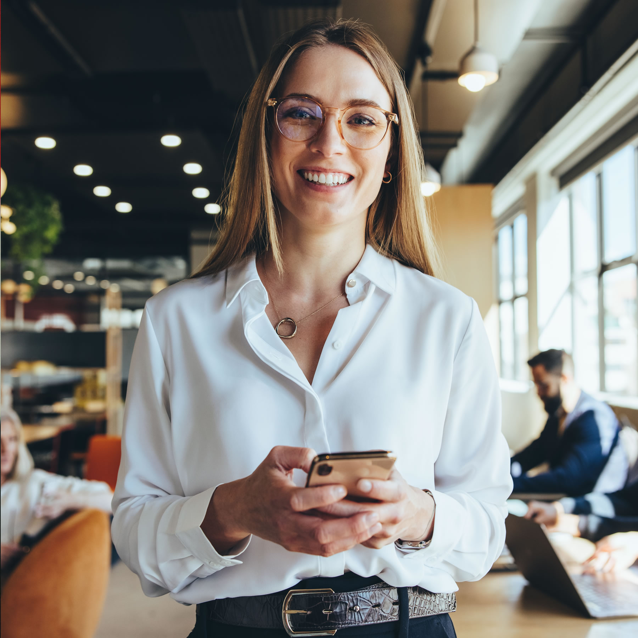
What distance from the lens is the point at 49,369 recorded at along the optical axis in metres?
7.70

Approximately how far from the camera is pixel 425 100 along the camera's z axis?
5.89 m

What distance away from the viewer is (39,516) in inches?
116

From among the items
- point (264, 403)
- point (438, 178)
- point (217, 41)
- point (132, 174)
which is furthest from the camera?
point (132, 174)

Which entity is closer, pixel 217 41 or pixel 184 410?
pixel 184 410

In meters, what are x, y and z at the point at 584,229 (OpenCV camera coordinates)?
(3.07, -1.03, 7.07)

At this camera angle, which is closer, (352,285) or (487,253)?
(352,285)

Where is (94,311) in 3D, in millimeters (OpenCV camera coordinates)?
(-3823, -130, 10414)

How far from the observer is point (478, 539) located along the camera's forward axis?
38.9 inches

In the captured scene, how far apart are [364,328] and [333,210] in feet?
0.69

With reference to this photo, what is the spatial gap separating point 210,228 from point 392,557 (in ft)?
32.6

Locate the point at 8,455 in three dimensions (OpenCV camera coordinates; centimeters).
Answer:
(-161, 71, 318)

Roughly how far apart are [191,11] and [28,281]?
16.8 feet

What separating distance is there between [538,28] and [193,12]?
3058mm

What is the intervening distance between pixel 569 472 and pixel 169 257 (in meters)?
8.97

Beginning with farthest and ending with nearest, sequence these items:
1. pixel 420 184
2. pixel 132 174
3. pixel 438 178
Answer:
pixel 132 174 → pixel 438 178 → pixel 420 184

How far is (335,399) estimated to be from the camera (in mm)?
975

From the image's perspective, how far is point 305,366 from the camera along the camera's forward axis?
3.40ft

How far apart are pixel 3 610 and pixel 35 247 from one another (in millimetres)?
4754

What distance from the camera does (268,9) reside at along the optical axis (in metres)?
3.97

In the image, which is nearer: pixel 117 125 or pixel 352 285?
pixel 352 285

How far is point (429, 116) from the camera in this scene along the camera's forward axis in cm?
629

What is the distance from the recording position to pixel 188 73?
5.85 m
